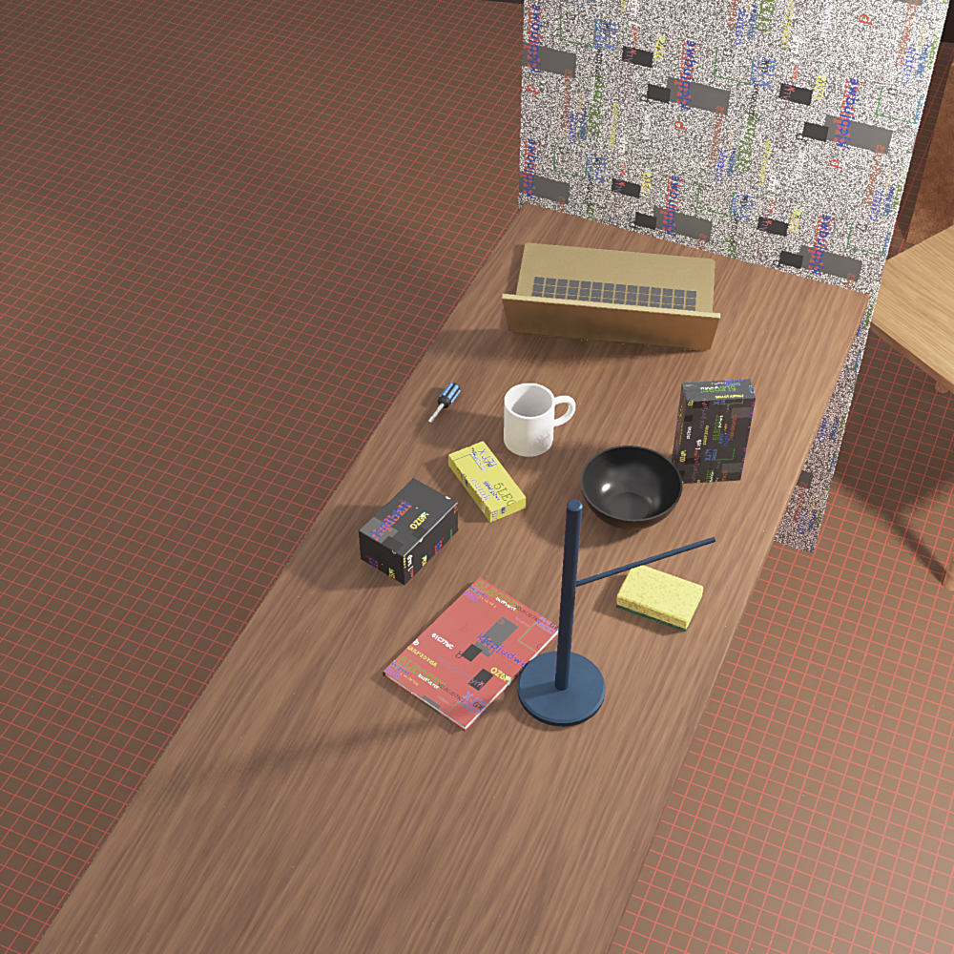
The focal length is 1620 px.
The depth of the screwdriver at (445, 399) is 2.44 metres.
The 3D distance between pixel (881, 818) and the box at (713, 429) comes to 0.86 metres.
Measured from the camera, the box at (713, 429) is 2.27 metres away.
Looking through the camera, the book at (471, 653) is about 2.13 metres away.
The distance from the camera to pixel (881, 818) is 2.72 metres.
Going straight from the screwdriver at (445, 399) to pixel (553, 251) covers 0.40 metres.
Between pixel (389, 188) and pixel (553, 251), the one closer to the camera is pixel (553, 251).
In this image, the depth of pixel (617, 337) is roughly 2.52 metres.
